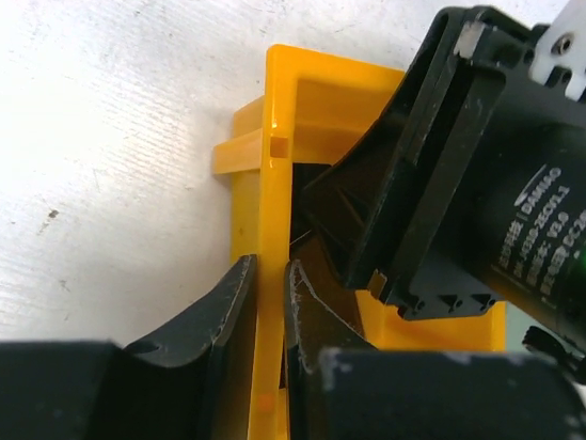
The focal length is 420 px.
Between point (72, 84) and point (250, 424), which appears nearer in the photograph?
point (250, 424)

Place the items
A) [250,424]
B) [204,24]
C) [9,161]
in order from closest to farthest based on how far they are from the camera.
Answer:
[250,424]
[9,161]
[204,24]

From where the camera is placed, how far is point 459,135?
11.8cm

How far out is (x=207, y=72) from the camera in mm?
209

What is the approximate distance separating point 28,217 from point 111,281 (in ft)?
0.151

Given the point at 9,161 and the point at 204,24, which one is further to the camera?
the point at 204,24

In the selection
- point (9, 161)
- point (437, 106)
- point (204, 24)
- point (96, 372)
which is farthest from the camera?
point (204, 24)

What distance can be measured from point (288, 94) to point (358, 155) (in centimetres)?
4.3

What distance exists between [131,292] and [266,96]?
119 mm

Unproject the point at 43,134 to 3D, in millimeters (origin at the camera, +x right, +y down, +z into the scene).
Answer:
(-111, -38, 181)

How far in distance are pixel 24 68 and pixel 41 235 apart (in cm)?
7.3

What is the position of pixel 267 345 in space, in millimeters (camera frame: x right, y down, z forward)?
(-9, 44, 146)

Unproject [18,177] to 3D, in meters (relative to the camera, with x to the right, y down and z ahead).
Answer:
(-0.120, -0.018, 0.179)

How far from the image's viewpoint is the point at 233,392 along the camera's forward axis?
0.304 feet

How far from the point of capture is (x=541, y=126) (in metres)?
0.121

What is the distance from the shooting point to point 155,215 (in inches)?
7.99

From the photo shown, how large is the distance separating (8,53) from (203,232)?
0.115m

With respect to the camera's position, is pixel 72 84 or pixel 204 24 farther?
pixel 204 24

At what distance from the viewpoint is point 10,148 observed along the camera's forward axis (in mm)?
177

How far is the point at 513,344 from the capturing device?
30.1 centimetres

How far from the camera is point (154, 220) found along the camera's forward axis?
203mm

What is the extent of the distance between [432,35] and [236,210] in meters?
0.118

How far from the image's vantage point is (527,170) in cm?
11.4
